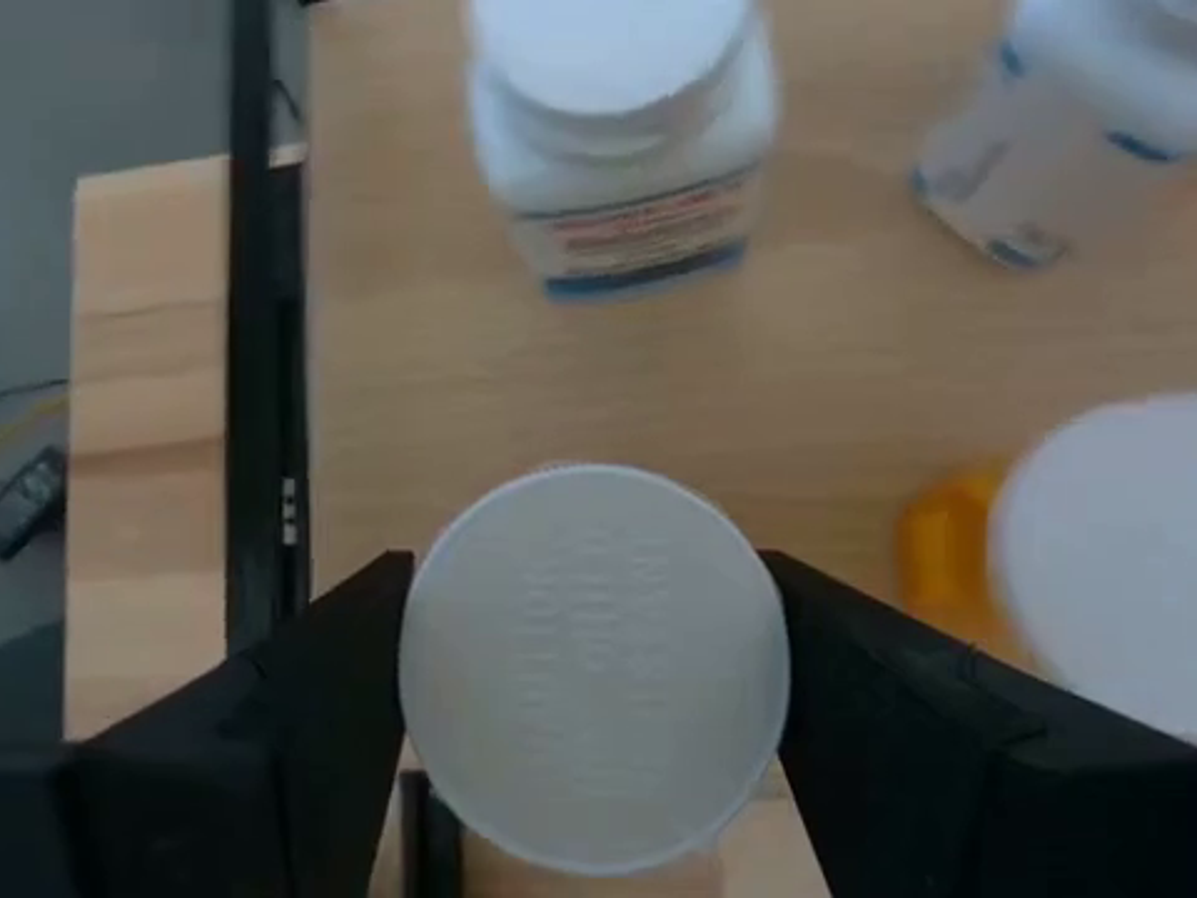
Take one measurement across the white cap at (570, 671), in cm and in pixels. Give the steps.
Physical size ≈ 4.4 cm
Endpoints: (400, 671), (786, 671)
Size in pixels = 786 − 400 = 386 px
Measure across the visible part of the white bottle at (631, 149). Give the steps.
Physical size ≈ 4.4 cm
Endpoints: (477, 149), (766, 149)
Size in pixels = 766 − 477 = 289 px
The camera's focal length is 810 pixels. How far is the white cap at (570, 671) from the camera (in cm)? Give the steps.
Depth = focal length × physical size ÷ size in pixels = 810 × 4.4 ÷ 386 = 9.2 cm
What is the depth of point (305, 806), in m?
0.066
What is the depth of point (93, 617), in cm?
36.9
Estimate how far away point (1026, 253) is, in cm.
15.6
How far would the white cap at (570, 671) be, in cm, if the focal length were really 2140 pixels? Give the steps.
Depth = focal length × physical size ÷ size in pixels = 2140 × 4.4 ÷ 386 = 24.4 cm
